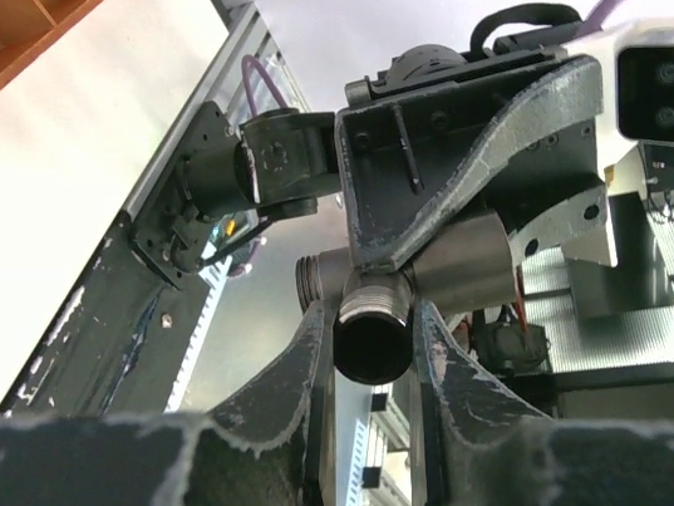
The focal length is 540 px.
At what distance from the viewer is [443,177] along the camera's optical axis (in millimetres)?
179

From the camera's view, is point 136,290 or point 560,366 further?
point 560,366

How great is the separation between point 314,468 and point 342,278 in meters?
0.10

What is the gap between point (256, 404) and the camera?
79 mm

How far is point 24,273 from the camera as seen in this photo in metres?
0.35

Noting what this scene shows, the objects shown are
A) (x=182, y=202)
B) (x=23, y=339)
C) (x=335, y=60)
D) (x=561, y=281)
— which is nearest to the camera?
(x=23, y=339)

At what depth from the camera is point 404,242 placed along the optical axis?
154 mm

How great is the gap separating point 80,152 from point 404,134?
0.30 meters

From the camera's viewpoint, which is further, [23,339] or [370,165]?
[23,339]

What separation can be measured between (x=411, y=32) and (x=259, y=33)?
0.20 metres

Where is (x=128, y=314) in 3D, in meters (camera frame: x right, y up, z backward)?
(-0.156, -0.046, -0.423)

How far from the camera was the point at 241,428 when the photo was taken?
6.9cm

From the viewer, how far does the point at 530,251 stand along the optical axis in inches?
8.11

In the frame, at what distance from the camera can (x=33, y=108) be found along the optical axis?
377mm

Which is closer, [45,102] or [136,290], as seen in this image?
[45,102]

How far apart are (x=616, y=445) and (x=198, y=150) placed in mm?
501

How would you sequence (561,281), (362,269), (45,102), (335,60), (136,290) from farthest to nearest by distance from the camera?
(561,281)
(335,60)
(136,290)
(45,102)
(362,269)

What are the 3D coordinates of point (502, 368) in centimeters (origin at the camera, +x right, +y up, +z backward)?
(126.7, -88.1, -406.7)

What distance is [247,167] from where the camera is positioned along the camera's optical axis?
0.46 metres

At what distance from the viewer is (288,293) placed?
65.5cm

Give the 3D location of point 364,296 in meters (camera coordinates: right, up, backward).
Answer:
(0.007, -0.011, -0.137)

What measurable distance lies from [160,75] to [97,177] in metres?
0.14

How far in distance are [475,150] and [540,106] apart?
0.03 metres
